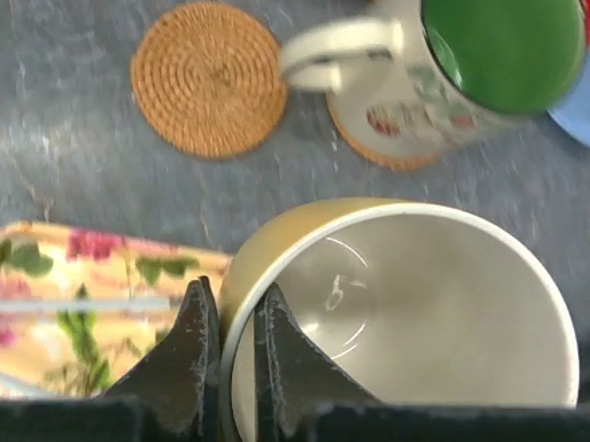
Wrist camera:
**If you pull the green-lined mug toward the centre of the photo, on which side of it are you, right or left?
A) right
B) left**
B) left

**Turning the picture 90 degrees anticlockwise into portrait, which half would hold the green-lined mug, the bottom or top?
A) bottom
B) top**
B) top

